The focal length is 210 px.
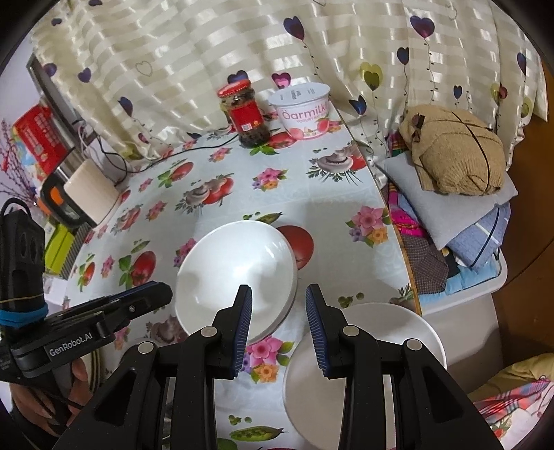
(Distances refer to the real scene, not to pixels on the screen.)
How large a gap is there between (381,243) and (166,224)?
1.118 feet

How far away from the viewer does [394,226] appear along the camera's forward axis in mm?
211

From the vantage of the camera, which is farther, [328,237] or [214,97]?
[214,97]

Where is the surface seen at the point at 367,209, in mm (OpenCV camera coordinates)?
(110, -31, 240)

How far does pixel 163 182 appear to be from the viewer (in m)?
0.45

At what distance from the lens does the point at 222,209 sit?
32.0cm

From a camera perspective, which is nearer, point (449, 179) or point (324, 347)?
point (324, 347)

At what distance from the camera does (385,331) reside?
12.2 centimetres

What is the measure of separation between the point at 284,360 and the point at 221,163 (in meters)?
0.38

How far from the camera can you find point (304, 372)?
123 mm

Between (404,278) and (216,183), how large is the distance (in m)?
0.33

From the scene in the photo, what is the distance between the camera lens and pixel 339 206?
0.26 m

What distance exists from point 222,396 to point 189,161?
48.2 cm

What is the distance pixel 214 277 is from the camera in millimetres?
194

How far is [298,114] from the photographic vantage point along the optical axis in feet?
1.05

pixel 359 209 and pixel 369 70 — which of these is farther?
pixel 369 70

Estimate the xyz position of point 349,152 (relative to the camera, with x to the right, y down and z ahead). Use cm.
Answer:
(11.6, -13.2, 30.8)

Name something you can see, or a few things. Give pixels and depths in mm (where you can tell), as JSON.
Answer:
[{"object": "soy milk maker", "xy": [89, 194]}, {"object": "white plate", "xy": [374, 328], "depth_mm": 125}]
